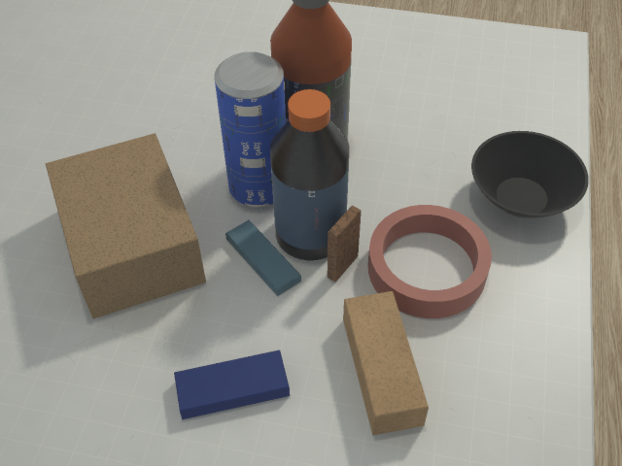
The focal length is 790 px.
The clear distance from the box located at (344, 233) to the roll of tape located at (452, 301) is 9 mm.
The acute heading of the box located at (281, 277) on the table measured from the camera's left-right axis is 52 degrees.
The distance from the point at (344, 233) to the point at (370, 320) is 70 mm.
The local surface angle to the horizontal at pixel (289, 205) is 90 degrees.
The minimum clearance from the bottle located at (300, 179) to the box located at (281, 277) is 7 mm.
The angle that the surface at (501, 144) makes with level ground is 57 degrees.
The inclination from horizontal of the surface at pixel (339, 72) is 90 degrees.
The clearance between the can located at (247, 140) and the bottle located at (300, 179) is 12 mm.
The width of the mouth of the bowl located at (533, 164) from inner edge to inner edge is 92 mm.
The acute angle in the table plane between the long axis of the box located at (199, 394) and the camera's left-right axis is 14 degrees.
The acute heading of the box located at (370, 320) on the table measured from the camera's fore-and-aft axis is 10 degrees.
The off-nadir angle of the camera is 38 degrees.
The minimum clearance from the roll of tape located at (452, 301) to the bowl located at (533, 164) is 23 mm.
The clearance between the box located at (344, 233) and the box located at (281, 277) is 21 mm.
